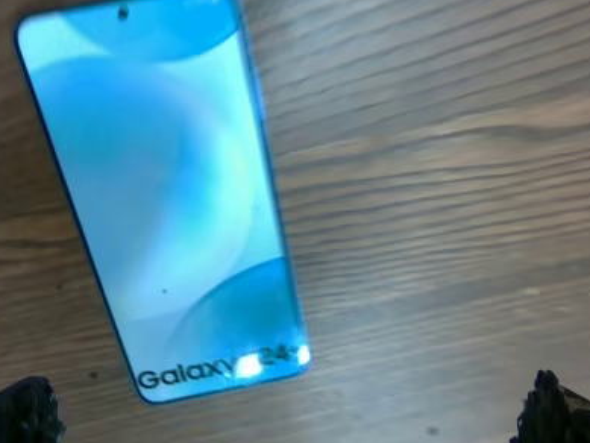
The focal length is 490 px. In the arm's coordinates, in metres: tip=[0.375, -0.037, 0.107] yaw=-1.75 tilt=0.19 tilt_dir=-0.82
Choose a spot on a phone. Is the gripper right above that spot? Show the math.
Phone: at (137, 64)
Spot straight below the gripper: (267, 240)
Gap right in the image ~ -0.043 m
Gap up in the image ~ 0.063 m
Image right, in the arm's axes = (cos(yaw), sin(yaw)) = (cos(-1.75), sin(-1.75)) = (-0.178, -0.984)
Image up, in the arm's axes = (-sin(yaw), cos(yaw)) = (0.984, -0.178)
Move = gap right * image right + gap up * image up = -0.043 * (-0.178, -0.984) + 0.063 * (0.984, -0.178) = (0.070, 0.031) m
Target = tip + move = (0.375, -0.037) + (0.070, 0.031) = (0.445, -0.006) m
Distance to move = sqrt(0.070**2 + 0.031**2) = 0.077 m
Lined up (within 0.02 m)? 0.077 >= 0.02, so no
